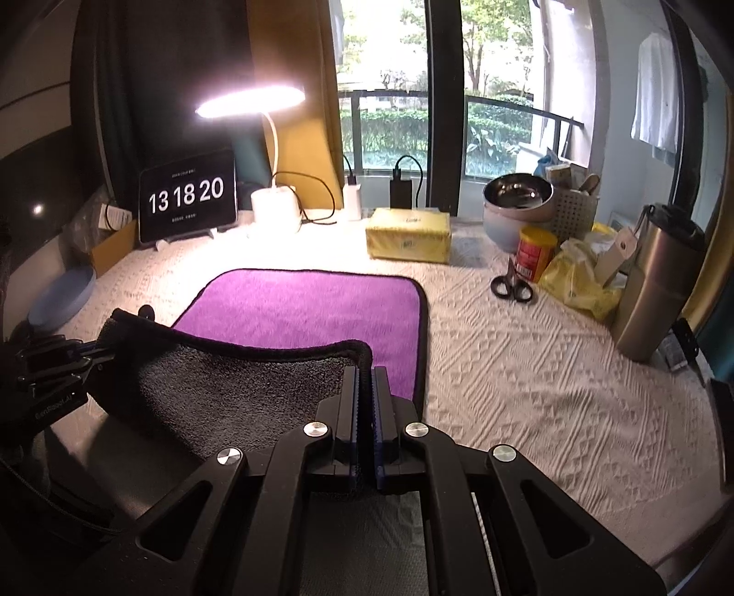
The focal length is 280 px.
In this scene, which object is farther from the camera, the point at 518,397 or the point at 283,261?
the point at 283,261

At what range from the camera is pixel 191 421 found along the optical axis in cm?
15.1

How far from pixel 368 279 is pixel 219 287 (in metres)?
0.210

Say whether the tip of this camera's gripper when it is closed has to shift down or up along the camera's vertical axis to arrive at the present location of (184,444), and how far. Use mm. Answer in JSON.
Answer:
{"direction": "down", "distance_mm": 60}

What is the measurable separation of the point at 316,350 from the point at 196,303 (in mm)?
257

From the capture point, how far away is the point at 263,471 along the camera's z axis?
6.2cm

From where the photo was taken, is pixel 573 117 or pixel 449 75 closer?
pixel 449 75

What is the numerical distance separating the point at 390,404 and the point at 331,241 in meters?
0.409

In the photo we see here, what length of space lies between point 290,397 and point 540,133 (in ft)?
8.755

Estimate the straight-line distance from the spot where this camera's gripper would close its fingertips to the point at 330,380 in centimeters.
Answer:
3.8

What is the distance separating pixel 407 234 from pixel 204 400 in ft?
1.049

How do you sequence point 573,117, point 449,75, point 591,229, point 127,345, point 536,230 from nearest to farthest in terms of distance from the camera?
point 127,345, point 536,230, point 591,229, point 449,75, point 573,117

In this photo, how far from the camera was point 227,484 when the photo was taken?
52 millimetres

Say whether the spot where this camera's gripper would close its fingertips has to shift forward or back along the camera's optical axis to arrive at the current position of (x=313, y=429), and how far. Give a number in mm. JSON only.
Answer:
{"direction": "back", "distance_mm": 53}

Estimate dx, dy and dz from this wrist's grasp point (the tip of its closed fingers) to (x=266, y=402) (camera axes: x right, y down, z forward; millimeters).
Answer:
(-61, 27, 29)

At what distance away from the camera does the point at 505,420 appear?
0.635 feet

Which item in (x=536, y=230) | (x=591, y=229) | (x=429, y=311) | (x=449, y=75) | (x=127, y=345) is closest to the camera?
(x=127, y=345)

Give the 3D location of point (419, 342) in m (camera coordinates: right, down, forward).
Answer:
(0.055, 0.042, 0.270)

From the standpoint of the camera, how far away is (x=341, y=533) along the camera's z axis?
0.436ft

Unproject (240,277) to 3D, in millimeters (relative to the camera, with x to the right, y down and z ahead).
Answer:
(-182, -33, 386)

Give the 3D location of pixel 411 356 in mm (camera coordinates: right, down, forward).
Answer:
(44, 53, 256)

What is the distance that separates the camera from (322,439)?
0.073m

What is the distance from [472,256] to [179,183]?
0.615 meters

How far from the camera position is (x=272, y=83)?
0.374 m

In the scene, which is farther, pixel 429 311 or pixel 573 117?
pixel 573 117

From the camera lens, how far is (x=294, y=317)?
1.014 feet

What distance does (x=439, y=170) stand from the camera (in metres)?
0.571
